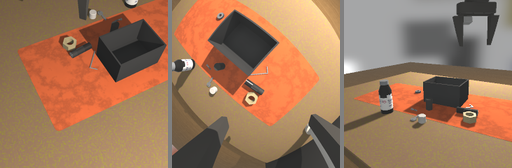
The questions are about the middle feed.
Q1. Up or down relative to the camera picture to get the arm pointing at the bin at pixel (x=243, y=41)?
A1. Up

Q2. Align with the nut at pixel (x=251, y=101): left or right?
A2. Left

Q3. teleop check: sideways distance from claw to the bin at pixel (x=243, y=41)?
A3. Left: 2.7 in

Q4. Along the approach vector, what's the offset from the TCP to the bottle at pixel (x=181, y=65)?
A4. 5.6 in

Q5. How far do I need to slide sideways to line up with the bottle at pixel (x=181, y=65)?
A5. Left: 10.9 in

Q6. Work out how far left or right the battery at pixel (x=254, y=86) is from the claw.
A6. Left: 1.2 in

